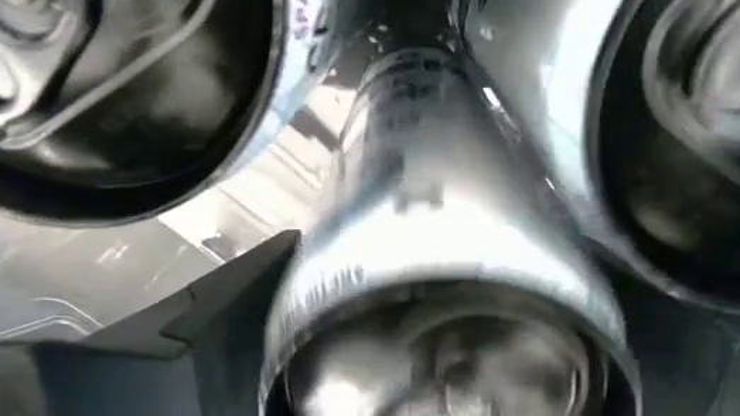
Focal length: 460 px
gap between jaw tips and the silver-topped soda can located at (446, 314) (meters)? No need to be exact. Approximately 0.04 m.
